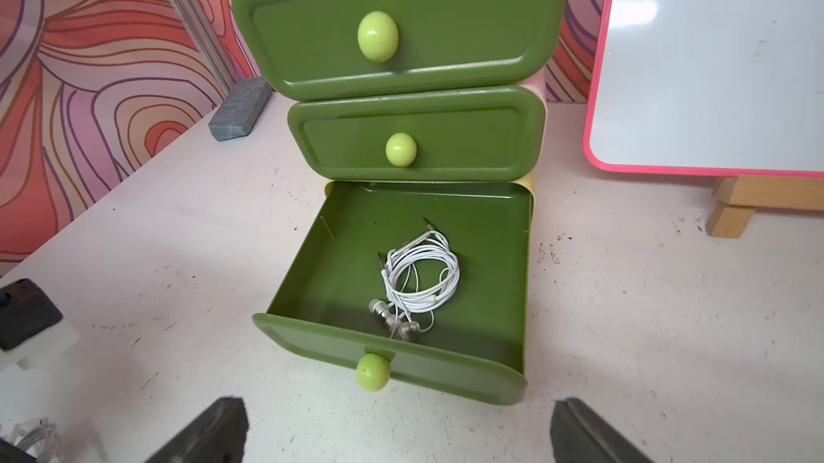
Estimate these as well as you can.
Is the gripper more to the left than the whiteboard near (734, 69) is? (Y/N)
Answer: Y.
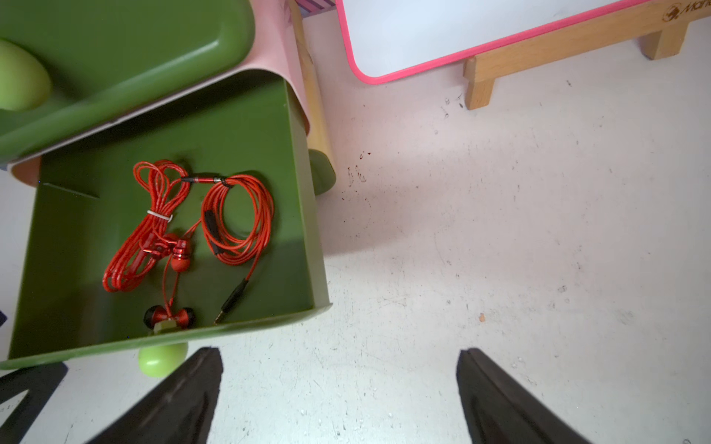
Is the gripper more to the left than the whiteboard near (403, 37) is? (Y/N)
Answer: Y.
